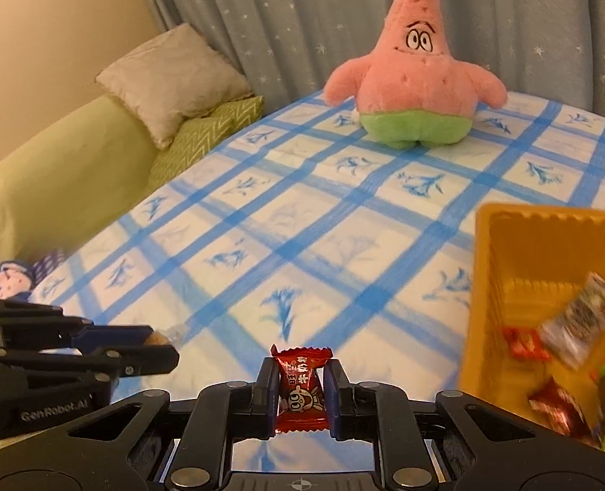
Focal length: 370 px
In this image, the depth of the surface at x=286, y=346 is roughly 32.1 centimeters.
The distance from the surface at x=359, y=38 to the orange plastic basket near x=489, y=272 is 82.5 centimeters.
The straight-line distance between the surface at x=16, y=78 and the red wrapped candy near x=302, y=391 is 171.8 centimeters.
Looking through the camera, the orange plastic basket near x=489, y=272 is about 24.1 centimeters away.
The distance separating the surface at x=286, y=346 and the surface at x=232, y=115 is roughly 101.3 centimeters.
